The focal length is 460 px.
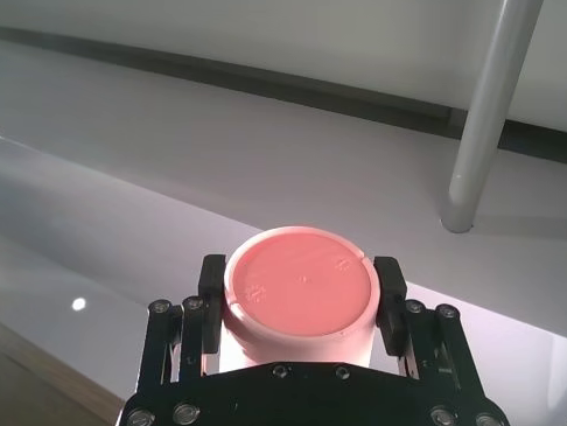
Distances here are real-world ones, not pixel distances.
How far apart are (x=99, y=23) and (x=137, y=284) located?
68.1 cm

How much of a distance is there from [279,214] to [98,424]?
86.3 centimetres

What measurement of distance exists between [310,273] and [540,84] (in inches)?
29.66

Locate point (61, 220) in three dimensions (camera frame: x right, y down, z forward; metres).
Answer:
(-0.575, 0.018, 1.168)

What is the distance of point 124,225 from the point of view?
1.007 meters

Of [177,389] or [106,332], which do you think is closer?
[177,389]

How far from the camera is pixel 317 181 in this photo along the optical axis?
0.835 metres

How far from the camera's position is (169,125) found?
994 millimetres

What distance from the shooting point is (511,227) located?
0.734 m

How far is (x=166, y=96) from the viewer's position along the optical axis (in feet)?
3.549

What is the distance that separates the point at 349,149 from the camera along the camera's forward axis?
2.958ft

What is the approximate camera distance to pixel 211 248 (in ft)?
2.893

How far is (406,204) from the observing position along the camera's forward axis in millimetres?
781

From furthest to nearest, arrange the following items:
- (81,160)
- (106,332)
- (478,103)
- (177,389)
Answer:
1. (106,332)
2. (81,160)
3. (478,103)
4. (177,389)

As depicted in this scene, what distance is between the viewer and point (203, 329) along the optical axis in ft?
0.474

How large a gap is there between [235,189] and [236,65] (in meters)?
0.412

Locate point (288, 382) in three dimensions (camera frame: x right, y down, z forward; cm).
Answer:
(0.1, 4.2, 11.4)

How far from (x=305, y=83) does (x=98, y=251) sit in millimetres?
682

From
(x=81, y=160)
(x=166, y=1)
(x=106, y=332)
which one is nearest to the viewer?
(x=81, y=160)

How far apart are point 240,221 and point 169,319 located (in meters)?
0.628

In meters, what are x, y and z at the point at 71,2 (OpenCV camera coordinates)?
(-0.538, -0.534, 1.144)

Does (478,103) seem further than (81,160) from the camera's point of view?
No

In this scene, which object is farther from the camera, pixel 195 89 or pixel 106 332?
pixel 106 332
